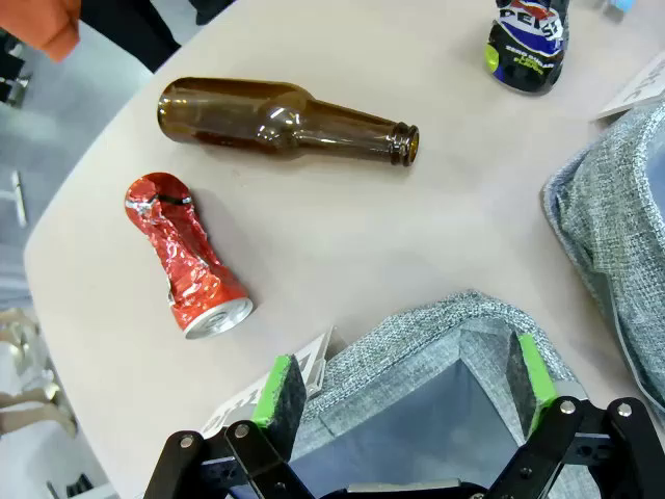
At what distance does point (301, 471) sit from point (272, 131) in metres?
0.236

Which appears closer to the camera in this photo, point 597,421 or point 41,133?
point 597,421

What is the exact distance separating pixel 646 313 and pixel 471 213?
0.422 ft

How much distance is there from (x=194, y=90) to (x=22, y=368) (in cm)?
259.9

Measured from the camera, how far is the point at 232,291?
237 mm

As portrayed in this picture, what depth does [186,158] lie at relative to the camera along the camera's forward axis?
29.9 centimetres

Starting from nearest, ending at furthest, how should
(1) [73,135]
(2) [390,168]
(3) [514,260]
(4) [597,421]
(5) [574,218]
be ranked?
(4) [597,421] → (5) [574,218] → (3) [514,260] → (2) [390,168] → (1) [73,135]

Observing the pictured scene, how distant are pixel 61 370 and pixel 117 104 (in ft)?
6.294

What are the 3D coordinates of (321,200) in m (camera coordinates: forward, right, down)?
(0.260, -0.008, -0.038)

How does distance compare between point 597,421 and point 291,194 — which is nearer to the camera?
point 597,421

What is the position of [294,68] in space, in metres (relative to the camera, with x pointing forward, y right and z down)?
(0.277, -0.031, -0.151)

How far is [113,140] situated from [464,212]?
340 millimetres

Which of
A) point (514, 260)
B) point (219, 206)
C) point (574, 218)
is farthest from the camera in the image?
point (219, 206)

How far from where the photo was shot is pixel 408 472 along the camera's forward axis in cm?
22.0

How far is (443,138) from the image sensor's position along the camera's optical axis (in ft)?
0.787

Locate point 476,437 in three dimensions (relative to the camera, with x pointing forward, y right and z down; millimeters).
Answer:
(211, 92, 117)

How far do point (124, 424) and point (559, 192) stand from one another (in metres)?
0.411

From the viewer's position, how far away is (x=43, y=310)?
35.0cm

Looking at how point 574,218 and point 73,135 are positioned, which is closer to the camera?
point 574,218

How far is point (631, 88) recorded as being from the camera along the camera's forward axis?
195mm

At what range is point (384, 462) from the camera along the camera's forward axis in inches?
8.85

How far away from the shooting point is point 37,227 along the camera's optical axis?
1.198 ft

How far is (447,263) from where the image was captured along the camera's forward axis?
0.233 metres
